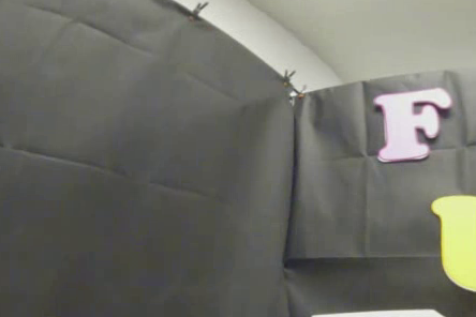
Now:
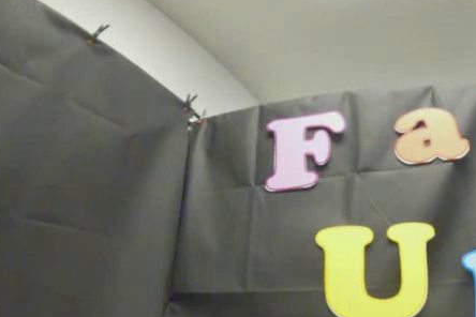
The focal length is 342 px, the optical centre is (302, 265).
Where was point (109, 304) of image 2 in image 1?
[231, 269]
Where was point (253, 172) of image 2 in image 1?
[364, 144]
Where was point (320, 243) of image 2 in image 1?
[436, 211]
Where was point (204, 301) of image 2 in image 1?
[318, 267]
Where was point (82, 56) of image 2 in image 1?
[186, 30]
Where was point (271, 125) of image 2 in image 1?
[379, 100]
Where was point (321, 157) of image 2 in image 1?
[430, 131]
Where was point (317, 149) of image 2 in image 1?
[426, 123]
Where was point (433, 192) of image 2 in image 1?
out of view
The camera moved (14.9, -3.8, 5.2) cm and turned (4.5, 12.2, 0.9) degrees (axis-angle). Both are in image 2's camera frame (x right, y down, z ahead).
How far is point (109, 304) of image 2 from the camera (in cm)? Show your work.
Same point in image 1: (231, 269)
Lens distortion: too large to triangulate
Estimated depth ≈ 90.9 cm
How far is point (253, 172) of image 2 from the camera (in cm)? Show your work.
Same point in image 1: (364, 144)
Lens distortion: too large to triangulate
Estimated depth ≈ 123.0 cm
